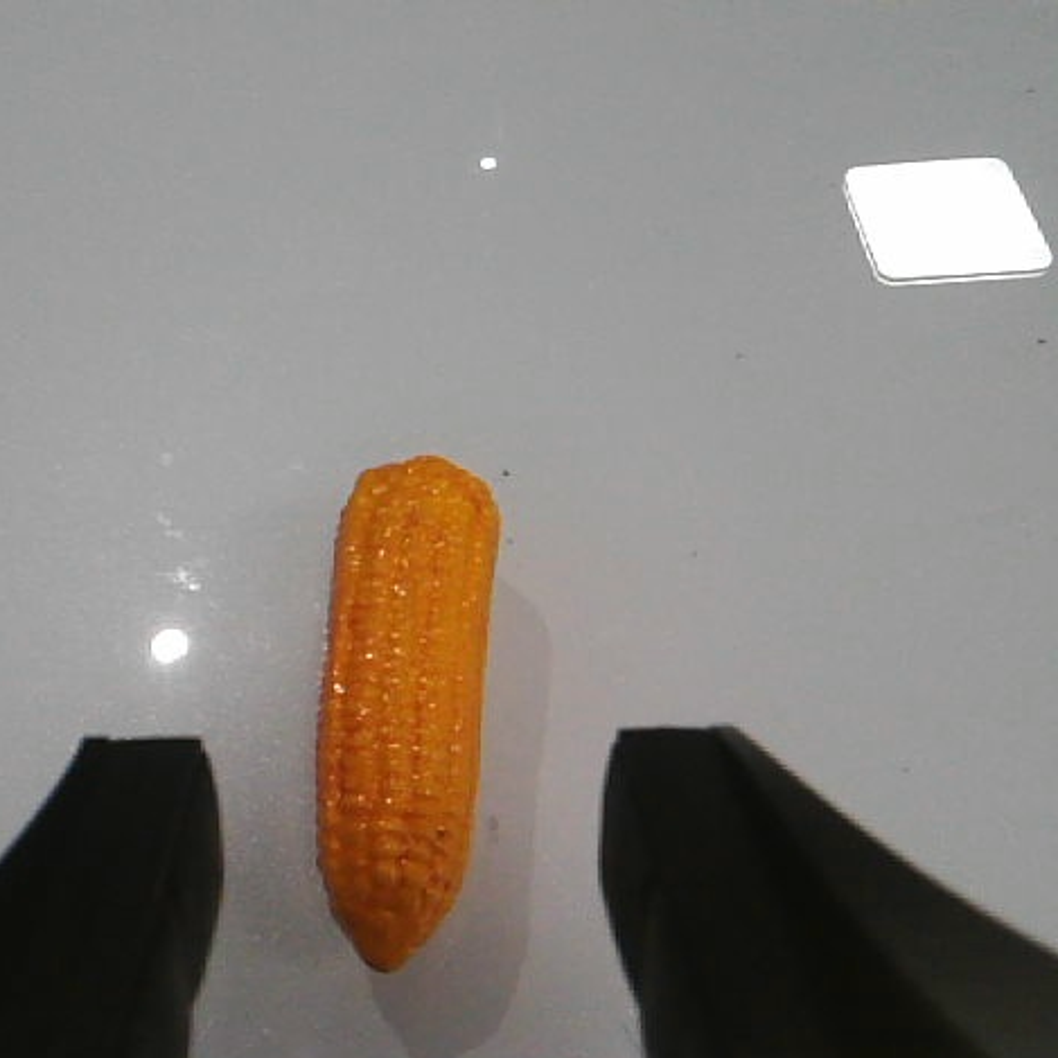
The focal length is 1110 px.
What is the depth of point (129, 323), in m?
0.42
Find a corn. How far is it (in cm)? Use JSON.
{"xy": [398, 765], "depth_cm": 26.1}
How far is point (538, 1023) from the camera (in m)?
0.27
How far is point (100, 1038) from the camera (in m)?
0.07
